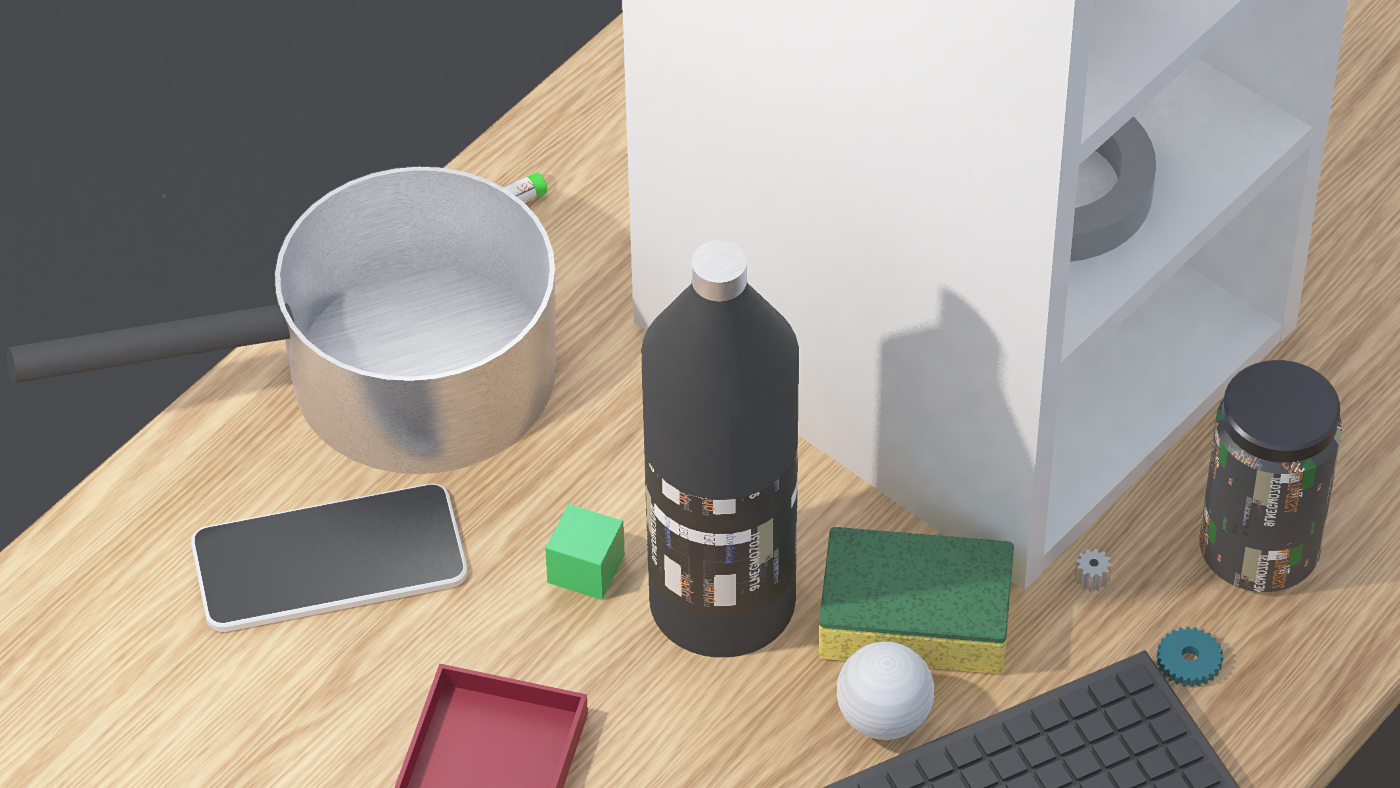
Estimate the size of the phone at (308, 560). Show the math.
True span ≈ 15.7 cm
Endpoints: (199, 582), (457, 532)
Span in the image = √((457 − 199)² + (582 − 532)²) = 263 px
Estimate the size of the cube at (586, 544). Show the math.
True span ≈ 4.9 cm
Endpoints: (572, 590), (597, 513)
Span in the image = √((597 − 572)² + (590 − 513)²) = 81 px
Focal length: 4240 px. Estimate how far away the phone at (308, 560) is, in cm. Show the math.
Distance = focal length × true span ÷ span in the image = 4240 × 15.7 ÷ 263 = 253.1 cm
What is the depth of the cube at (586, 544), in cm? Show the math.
Distance = focal length × true span ÷ span in the image = 4240 × 4.9 ÷ 81 = 256.5 cm
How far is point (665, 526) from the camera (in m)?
2.433
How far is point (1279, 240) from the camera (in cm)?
259.1
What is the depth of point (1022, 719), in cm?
246.1
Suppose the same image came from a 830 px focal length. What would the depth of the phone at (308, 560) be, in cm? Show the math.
Distance = focal length × true span ÷ span in the image = 830 × 15.7 ÷ 263 = 49.5 cm
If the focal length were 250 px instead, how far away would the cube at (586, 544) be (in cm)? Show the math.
Distance = focal length × true span ÷ span in the image = 250 × 4.9 ÷ 81 = 15.1 cm
